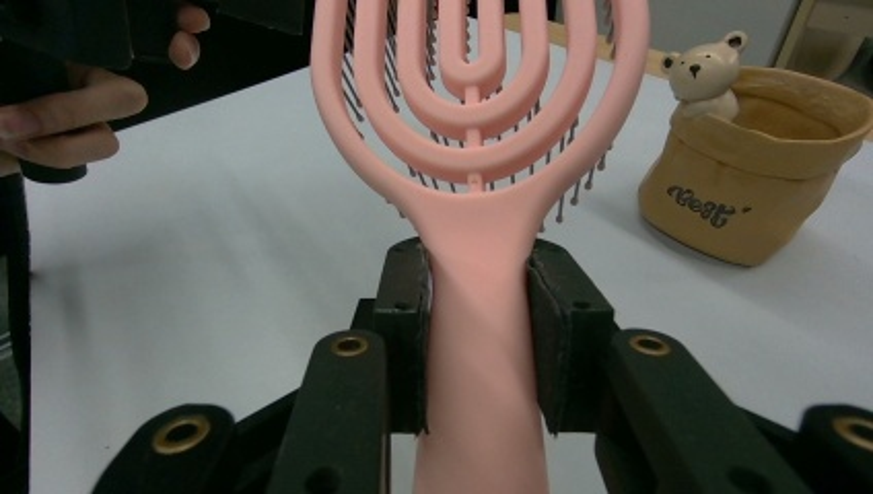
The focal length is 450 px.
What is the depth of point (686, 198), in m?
0.23
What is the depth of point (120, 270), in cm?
28.7
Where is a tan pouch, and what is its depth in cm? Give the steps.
Position in the image: (738, 180)
Edge pixels: (695, 117), (820, 201)
Size in pixels = √((820 − 695)² + (201 − 117)²) = 151 px
Real size ≈ 6.9 cm
Depth = focal length × real size ÷ size in pixels = 450 × 6.9 ÷ 151 = 20.6 cm
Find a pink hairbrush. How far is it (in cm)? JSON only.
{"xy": [486, 130], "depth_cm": 8.2}
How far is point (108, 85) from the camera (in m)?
0.19
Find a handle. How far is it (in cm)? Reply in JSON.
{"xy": [33, 79], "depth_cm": 17.8}
